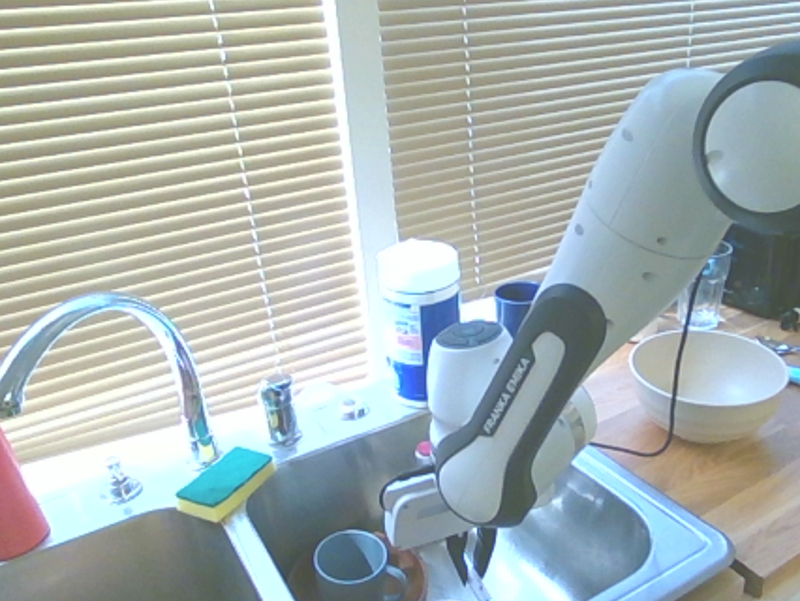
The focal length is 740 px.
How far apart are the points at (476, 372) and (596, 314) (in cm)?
20.2
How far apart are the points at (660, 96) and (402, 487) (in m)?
0.491
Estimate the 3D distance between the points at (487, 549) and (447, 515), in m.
0.093
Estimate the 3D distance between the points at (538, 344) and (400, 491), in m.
0.311
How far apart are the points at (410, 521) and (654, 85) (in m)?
0.519
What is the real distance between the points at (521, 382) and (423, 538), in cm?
32.0
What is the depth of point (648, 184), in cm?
50.4
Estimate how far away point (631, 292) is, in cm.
54.3
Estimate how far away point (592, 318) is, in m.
0.544
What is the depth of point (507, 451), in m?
0.608
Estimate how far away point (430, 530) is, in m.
0.819
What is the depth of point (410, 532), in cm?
80.9
